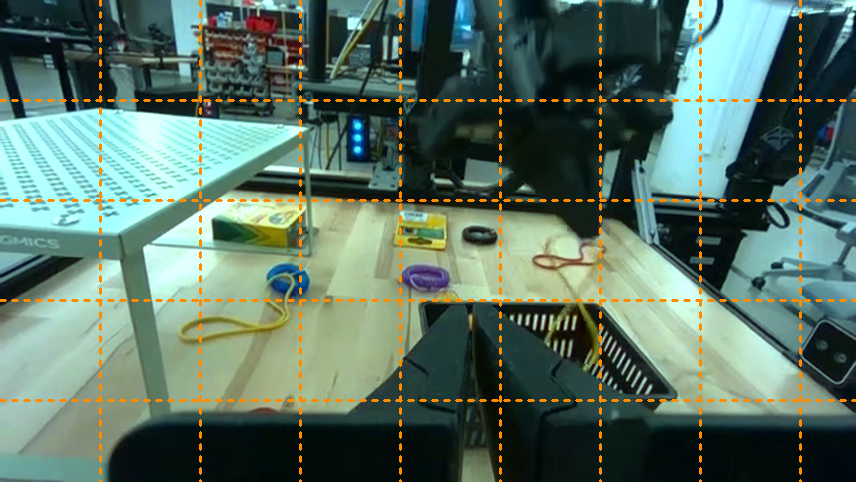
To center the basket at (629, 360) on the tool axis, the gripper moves 5.3in to the right and 5.2in down.
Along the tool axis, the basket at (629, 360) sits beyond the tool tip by 6.8in.
